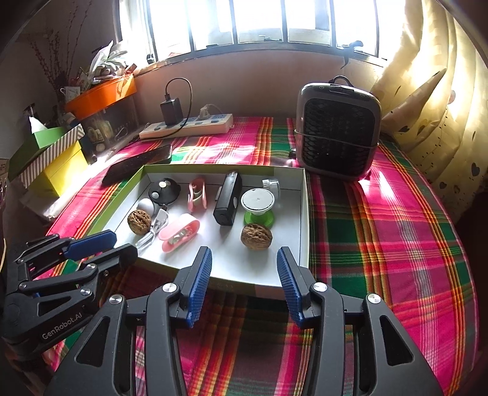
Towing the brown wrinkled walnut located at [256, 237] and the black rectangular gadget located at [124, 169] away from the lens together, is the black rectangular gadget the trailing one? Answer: No
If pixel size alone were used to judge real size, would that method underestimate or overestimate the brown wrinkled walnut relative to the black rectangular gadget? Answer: Overestimate
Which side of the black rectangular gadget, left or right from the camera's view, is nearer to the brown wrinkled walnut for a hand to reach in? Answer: Right
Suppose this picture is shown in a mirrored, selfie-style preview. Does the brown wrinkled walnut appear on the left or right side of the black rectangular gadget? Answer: Left
